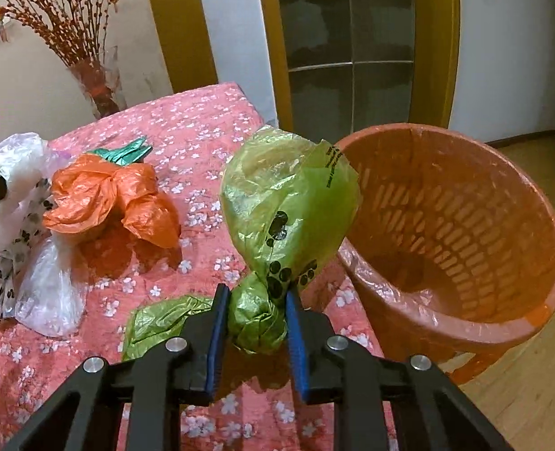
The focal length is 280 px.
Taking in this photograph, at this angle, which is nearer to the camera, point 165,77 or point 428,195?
point 428,195

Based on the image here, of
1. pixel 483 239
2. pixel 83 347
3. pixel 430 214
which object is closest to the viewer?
pixel 83 347

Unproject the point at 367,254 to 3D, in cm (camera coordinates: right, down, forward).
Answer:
(14.1, 4.5, 41.6)

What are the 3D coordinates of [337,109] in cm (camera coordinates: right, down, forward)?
(33.9, -63.8, 142.0)

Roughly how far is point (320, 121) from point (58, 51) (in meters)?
1.302

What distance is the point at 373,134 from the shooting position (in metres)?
0.303

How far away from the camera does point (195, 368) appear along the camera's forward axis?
0.068m

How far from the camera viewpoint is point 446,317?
0.472 feet

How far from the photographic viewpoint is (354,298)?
15.1 cm

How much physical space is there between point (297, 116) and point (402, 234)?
1.137 metres

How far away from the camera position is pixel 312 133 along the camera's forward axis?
1485 mm

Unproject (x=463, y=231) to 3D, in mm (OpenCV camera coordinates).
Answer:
(280, 9, 346)

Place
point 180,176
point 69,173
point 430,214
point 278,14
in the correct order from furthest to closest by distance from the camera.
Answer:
point 278,14 → point 430,214 → point 180,176 → point 69,173

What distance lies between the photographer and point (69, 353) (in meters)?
0.126

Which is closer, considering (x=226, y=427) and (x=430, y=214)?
(x=226, y=427)

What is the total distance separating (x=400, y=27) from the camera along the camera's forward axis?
3.742ft

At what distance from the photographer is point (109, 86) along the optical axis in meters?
0.501

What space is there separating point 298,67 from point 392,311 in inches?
52.49

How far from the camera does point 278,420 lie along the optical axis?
105mm

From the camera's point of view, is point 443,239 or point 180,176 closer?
point 180,176

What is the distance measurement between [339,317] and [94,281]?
169mm

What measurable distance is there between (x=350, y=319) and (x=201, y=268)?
97mm

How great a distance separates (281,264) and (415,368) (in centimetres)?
6.5
